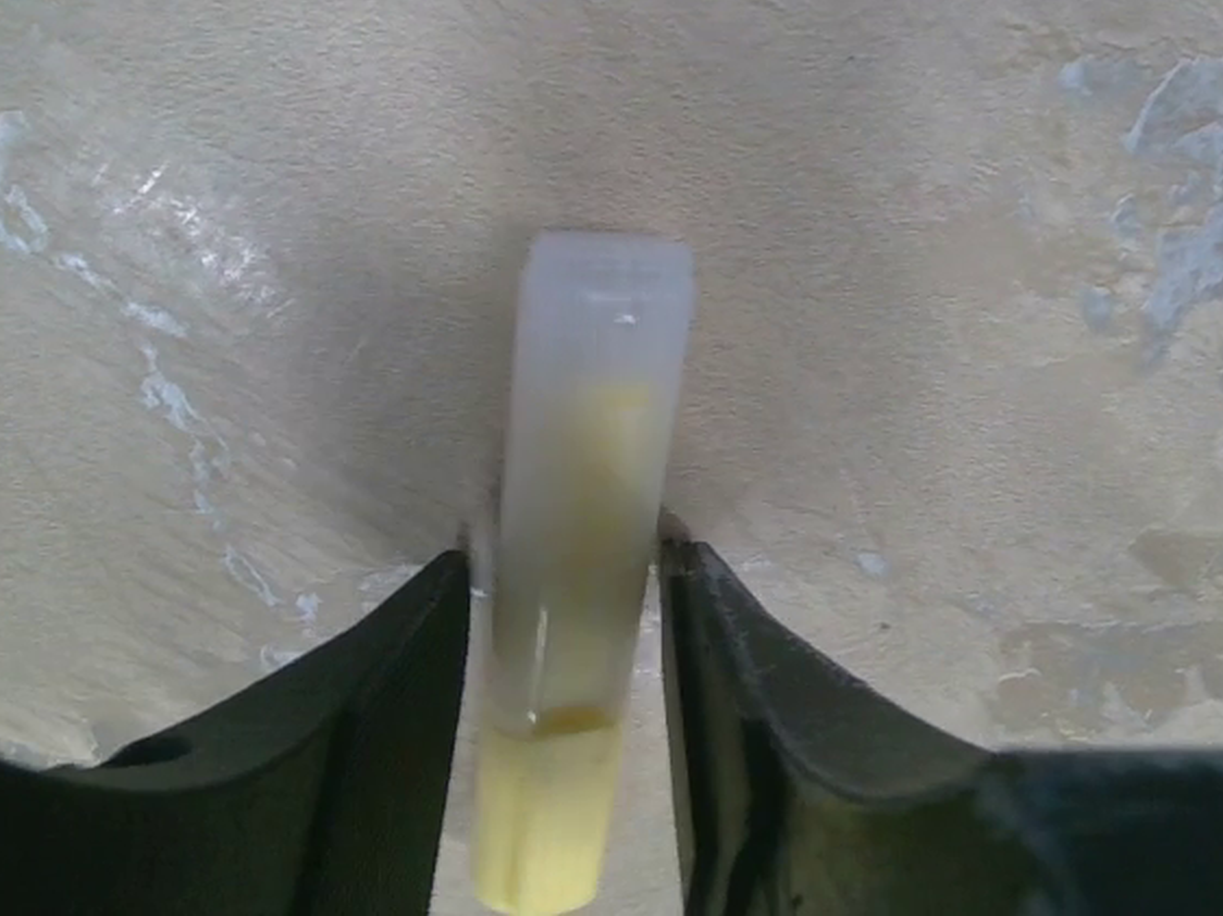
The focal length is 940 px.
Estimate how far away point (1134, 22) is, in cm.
12.3
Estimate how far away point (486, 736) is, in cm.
15.4
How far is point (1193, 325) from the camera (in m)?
0.14
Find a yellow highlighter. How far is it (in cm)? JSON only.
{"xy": [610, 294], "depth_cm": 12.7}
